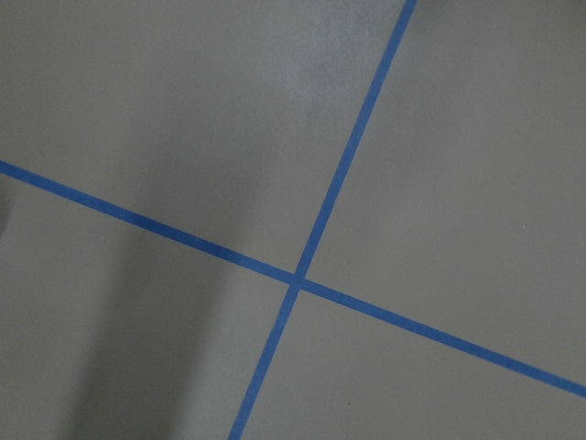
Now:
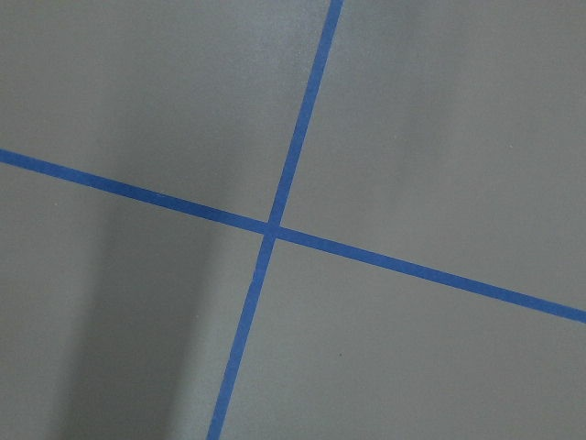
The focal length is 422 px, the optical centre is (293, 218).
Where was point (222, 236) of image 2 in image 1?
[251, 282]
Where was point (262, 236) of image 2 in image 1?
[287, 285]
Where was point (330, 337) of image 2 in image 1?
[341, 386]
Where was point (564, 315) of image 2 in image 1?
[559, 386]
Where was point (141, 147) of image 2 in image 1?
[186, 193]
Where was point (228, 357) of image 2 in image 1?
[244, 396]
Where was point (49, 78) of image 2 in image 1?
[110, 122]
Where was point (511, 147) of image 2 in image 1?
[523, 225]
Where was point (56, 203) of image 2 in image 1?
[102, 237]
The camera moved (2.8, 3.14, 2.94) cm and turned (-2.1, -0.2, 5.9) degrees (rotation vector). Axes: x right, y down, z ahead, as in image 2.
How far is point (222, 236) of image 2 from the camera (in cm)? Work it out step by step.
In image 1: (251, 282)
Lens distortion: small
Corrected for the turn = (251, 282) rotated by (2.1, 0.2, -5.9) degrees = (259, 270)
Disparity in x = 259 - 222 = 37 px
Pixels from centre = 259 - 293 = -34 px
Depth = (focal length * move right - pixels from centre * move ahead) / disparity = (422 * 2.8 - (-34) * 2.94) / 37 = (1181.6 - (-99.96)) / 37 = 1281.56 / 37 = 34.6 cm
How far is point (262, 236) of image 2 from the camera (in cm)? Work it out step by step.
In image 1: (287, 285)
Lens distortion: small
Corrected for the turn = (287, 285) rotated by (2.1, 0.2, -5.9) degrees = (295, 269)
Disparity in x = 295 - 262 = 33 px
Pixels from centre = 295 - 293 = 2 px
Depth = (focal length * move right - pixels from centre * move ahead) / disparity = (422 * 2.8 - 2 * 2.94) / 33 = (1181.6 - 5.88) / 33 = 1175.72 / 33 = 35.6 cm
